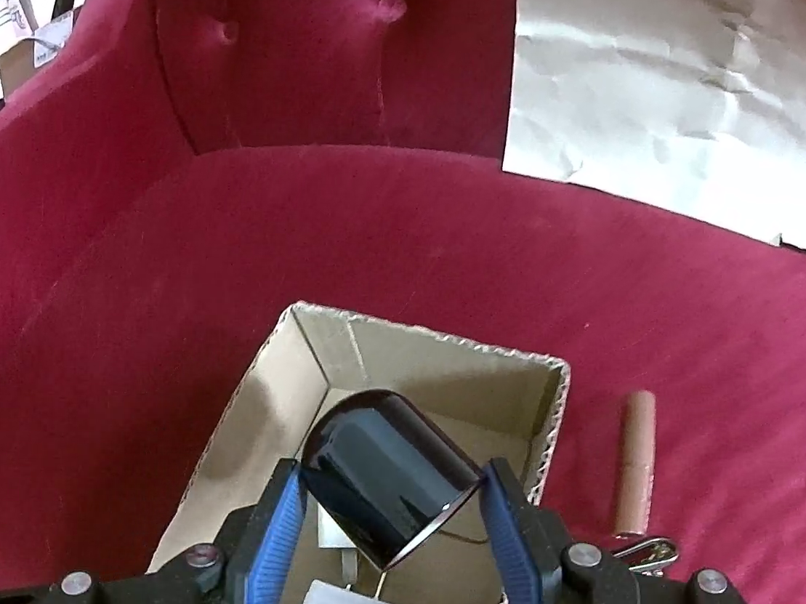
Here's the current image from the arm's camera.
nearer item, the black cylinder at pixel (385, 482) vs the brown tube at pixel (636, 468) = the black cylinder
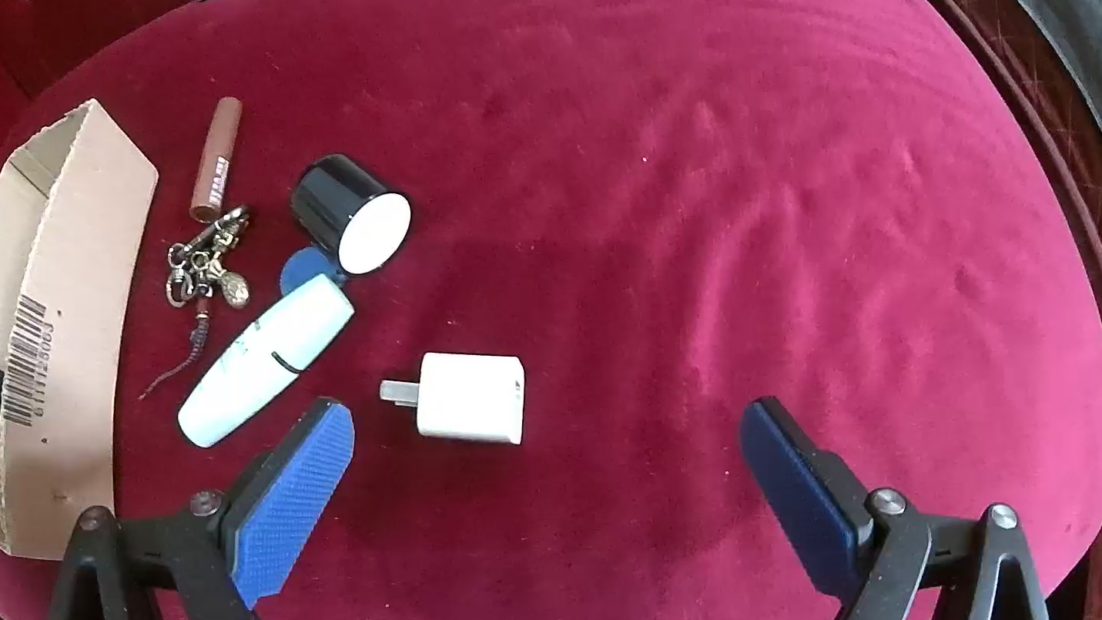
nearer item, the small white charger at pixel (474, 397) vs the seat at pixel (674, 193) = the small white charger
